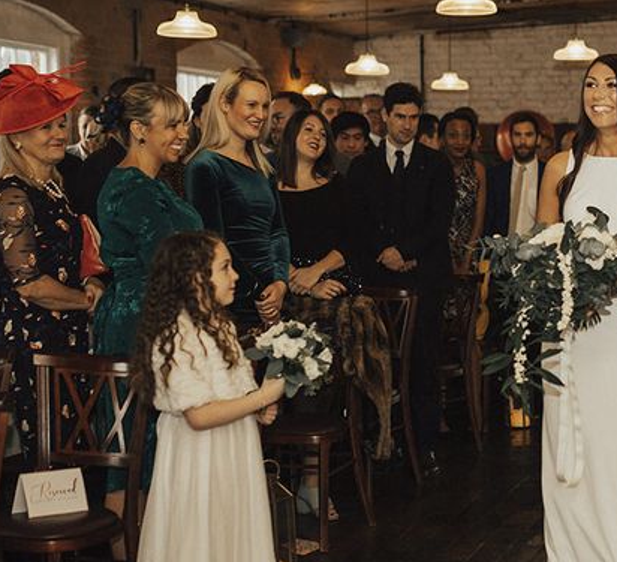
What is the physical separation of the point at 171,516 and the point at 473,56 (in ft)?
47.3

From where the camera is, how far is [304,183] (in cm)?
652

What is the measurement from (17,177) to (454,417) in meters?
4.63

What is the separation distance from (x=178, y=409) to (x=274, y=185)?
6.16 feet

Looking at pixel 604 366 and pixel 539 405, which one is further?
pixel 539 405

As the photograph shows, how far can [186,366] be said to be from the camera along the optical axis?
13.0ft

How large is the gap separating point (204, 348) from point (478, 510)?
275 centimetres

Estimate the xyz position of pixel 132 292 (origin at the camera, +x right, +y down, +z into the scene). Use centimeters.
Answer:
(-56, 4, 475)

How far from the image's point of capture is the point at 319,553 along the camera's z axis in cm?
572

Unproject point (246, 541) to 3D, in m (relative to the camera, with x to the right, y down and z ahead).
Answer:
(-0.17, 0.71, 4.01)

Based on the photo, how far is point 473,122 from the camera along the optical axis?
8.78m

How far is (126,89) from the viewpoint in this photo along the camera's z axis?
5100 mm

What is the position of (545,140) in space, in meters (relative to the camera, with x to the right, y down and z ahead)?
(1.52, -0.90, 9.37)

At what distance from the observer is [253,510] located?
403 centimetres

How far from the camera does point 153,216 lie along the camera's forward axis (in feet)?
15.4

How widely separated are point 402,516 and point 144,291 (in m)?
2.31

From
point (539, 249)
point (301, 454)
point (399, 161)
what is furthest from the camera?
point (399, 161)

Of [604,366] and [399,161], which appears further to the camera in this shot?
[399,161]

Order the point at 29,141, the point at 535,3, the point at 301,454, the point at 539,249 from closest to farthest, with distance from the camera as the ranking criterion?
the point at 539,249 → the point at 29,141 → the point at 301,454 → the point at 535,3

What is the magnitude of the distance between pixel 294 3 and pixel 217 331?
1212 cm

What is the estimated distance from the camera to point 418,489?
22.5ft

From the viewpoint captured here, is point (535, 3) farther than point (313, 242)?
Yes

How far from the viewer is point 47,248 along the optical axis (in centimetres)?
478
